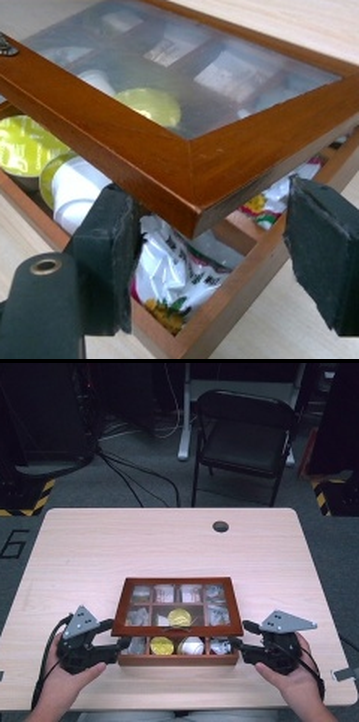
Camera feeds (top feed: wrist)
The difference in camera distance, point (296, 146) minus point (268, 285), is -3.6 in.
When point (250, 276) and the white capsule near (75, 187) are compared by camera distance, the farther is the white capsule near (75, 187).
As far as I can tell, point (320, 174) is 6.8 in from the camera.
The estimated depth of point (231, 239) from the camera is 6.8 in.
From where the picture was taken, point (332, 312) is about 2.9 in away.
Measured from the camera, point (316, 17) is 14.8 in away.
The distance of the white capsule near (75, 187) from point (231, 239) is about 3.2 in.
